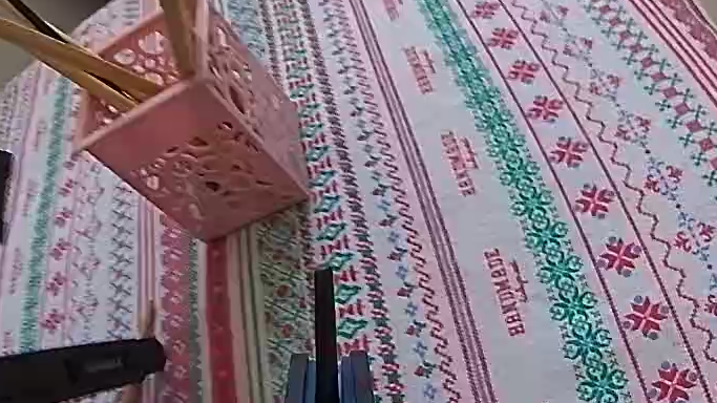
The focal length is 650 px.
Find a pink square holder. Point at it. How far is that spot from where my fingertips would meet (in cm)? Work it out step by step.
Where the fingertips would meet: at (334, 395), depth ≈ 12.9 cm
Pink square holder: at (214, 151), depth ≈ 29.6 cm
Ahead = object depth - fingertip depth = 29.6 - 12.9 = 16.7 cm
Right of the fingertips ≈ -5.4 cm
Down from the fingertips ≈ -6.7 cm
Distance = √(ahead² + right² + down²) = √(16.7² + (-5.4)² + (-6.7)²) = 18.8 cm
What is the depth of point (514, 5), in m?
0.338
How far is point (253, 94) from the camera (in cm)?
31.5
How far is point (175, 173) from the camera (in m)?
0.303
